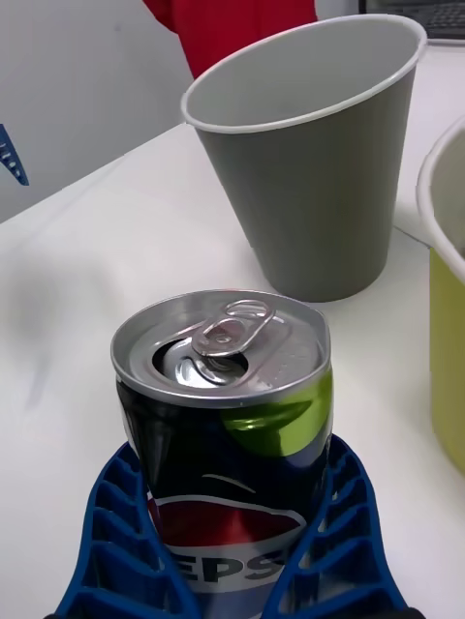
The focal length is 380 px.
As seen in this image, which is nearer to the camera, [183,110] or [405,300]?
[183,110]

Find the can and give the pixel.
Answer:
(226, 427)

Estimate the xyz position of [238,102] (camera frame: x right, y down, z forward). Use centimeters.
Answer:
(1.1, -22.8, 40.9)

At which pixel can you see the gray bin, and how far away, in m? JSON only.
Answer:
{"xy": [311, 163], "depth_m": 0.295}

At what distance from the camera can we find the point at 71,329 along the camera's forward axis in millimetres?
533

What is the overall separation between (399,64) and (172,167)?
526mm

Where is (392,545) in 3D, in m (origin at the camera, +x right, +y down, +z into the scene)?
(0.122, 0.173, 0.278)

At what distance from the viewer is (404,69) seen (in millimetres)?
267

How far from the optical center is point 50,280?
62.5cm

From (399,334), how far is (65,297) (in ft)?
1.547

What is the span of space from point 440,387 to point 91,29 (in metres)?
1.232

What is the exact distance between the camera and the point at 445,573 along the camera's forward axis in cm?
26.0

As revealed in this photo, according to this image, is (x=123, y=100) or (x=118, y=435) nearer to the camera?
(x=118, y=435)

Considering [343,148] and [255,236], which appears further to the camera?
[255,236]

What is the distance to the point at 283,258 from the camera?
0.405 meters

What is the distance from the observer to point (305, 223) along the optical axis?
1.150 ft

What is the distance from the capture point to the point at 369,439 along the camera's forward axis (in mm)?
331

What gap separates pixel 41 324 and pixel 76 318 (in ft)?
0.196

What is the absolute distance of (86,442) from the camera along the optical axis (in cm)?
40.3
